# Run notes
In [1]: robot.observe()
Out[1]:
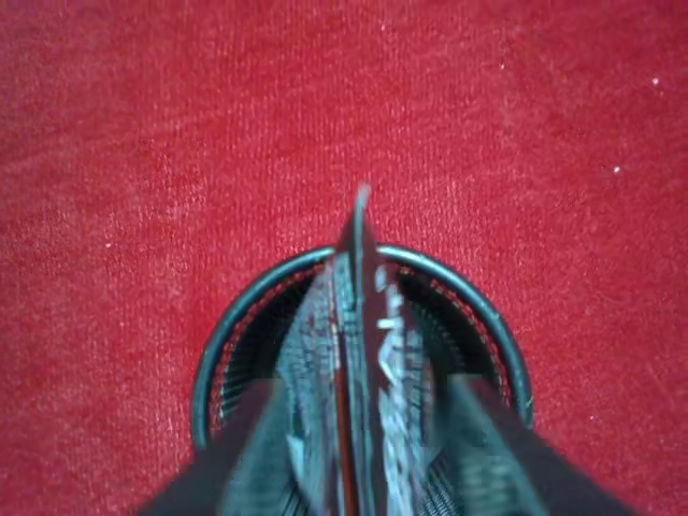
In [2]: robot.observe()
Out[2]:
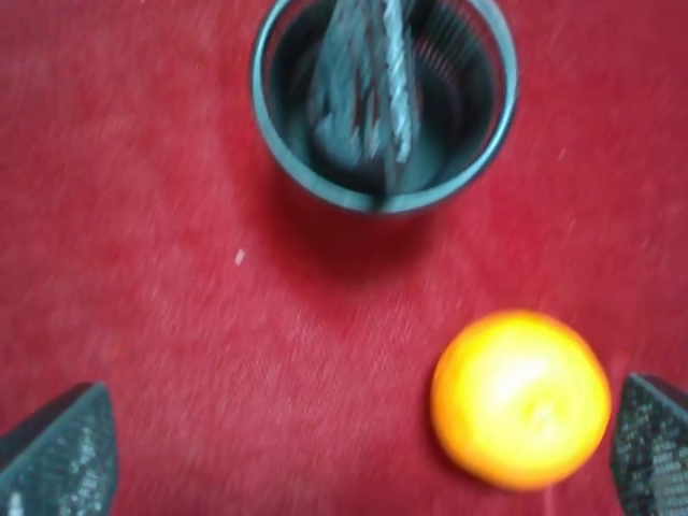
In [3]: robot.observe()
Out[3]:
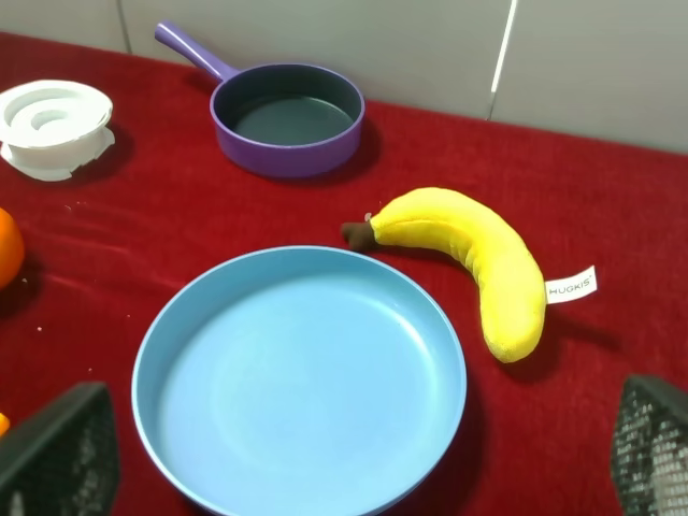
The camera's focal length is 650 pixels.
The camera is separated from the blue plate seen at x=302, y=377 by 17 in.
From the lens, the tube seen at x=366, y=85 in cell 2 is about 8 in away.
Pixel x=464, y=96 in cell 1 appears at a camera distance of 11 in.
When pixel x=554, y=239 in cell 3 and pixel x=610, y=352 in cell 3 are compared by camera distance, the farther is pixel x=554, y=239 in cell 3.
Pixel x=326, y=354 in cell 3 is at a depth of 18 in.
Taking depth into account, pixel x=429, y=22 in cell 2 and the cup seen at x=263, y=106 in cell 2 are 3 in apart.
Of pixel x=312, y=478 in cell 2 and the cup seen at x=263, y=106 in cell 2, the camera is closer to the cup seen at x=263, y=106 in cell 2.
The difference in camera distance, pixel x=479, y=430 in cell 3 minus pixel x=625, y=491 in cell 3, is 12 in.
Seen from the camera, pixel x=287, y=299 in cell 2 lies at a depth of 12 in.
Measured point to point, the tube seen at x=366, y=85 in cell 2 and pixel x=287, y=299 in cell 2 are 5 in apart.
